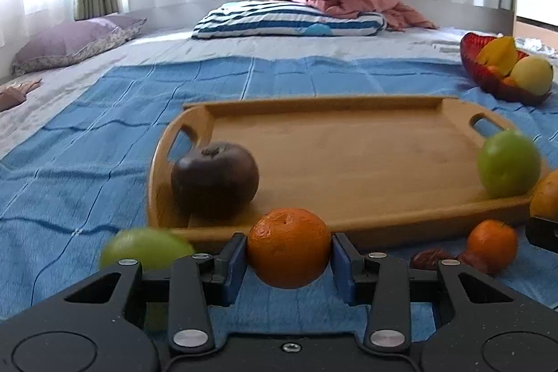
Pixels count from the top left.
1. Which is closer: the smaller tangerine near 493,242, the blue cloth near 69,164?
smaller tangerine
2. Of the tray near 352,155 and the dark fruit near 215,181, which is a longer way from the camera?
tray
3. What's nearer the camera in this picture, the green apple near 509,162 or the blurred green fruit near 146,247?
blurred green fruit
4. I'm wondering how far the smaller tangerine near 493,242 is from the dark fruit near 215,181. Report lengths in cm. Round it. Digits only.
19
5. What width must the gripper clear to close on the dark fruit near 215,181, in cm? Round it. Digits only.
6
